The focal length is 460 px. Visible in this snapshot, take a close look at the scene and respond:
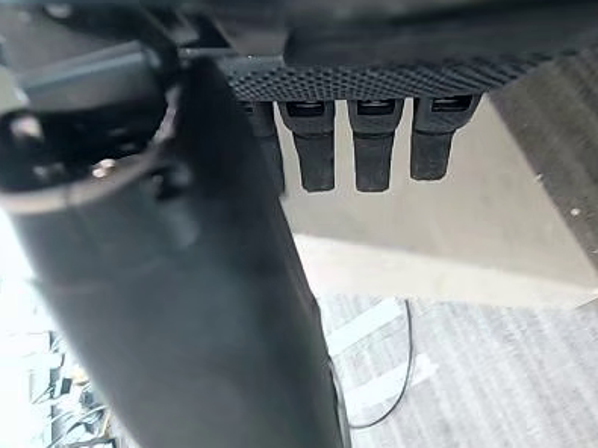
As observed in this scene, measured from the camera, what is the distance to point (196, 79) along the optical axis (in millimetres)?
54

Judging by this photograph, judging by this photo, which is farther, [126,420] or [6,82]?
[6,82]

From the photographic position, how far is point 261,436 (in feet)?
0.221

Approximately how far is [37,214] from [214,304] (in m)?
0.021

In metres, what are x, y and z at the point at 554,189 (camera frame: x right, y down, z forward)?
(0.354, -0.048, 0.606)

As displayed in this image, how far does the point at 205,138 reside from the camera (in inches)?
2.05

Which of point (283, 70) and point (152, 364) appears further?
point (283, 70)

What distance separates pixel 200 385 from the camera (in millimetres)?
62

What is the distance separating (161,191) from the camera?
0.164 feet

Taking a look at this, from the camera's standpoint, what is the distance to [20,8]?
53 millimetres

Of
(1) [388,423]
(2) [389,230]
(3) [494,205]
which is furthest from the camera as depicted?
(1) [388,423]

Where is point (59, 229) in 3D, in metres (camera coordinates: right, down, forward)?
(-0.025, 0.001, 0.050)

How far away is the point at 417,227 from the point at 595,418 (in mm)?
433

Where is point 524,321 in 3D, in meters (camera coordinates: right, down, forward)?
(0.321, 0.139, 0.626)

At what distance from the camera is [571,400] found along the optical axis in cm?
56.6

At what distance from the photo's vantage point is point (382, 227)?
299mm

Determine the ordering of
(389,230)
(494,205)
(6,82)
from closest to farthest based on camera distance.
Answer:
(6,82) < (389,230) < (494,205)

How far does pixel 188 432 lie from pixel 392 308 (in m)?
0.779

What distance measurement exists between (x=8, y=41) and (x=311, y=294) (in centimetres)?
4.8

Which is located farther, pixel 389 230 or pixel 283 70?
pixel 389 230

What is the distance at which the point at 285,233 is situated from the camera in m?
0.063

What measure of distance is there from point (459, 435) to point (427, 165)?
0.656 metres

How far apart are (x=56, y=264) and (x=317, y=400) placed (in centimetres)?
4.1
